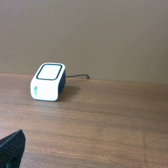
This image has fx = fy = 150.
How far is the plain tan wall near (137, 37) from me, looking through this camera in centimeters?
I'd say 53.3 centimetres.
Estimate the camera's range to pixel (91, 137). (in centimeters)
Somewhere near 34.8 centimetres.
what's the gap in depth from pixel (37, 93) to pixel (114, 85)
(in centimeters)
Pixel (114, 85) is 10.0 centimetres farther back.
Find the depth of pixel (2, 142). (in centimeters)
Pixel (2, 142) sits about 7.9 centimetres away.
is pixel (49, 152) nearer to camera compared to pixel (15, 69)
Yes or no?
yes
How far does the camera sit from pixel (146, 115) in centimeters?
That's 41.1 centimetres.
